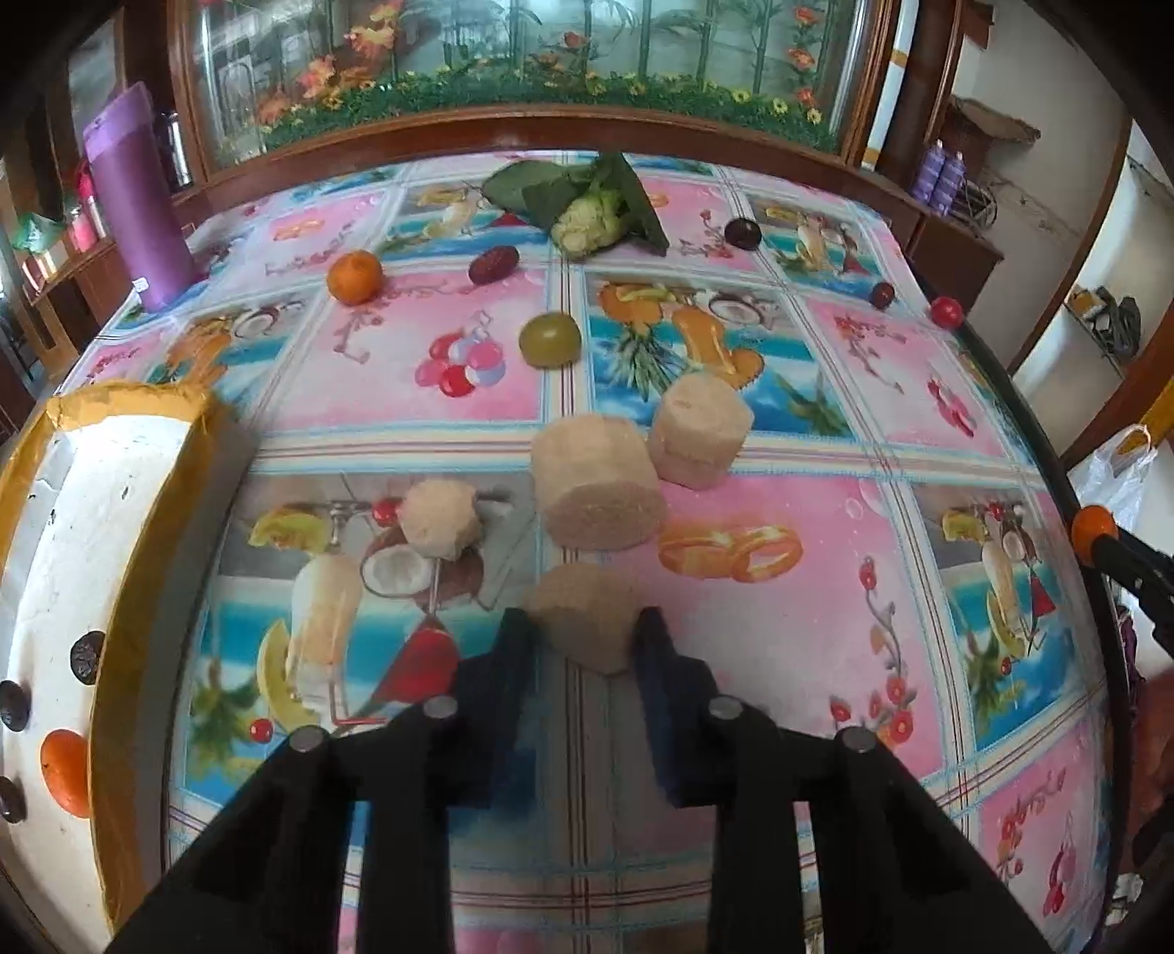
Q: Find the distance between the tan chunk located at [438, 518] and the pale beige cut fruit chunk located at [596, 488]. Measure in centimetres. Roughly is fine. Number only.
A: 5
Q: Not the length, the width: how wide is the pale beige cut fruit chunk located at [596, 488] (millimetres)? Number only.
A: 34
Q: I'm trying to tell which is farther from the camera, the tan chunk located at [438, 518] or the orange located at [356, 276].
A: orange
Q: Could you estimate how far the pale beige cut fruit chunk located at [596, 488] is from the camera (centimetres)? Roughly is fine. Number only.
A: 12
